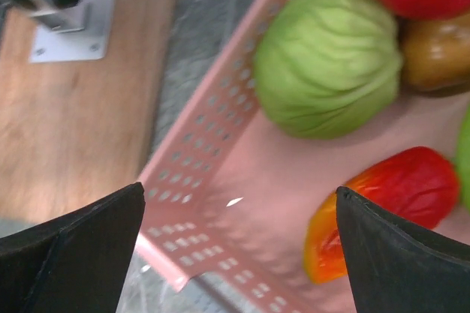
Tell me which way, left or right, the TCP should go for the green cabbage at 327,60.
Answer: right
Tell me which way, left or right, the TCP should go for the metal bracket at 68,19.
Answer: left
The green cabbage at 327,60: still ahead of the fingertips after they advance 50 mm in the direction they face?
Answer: yep
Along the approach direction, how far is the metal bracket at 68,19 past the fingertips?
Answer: 229 mm
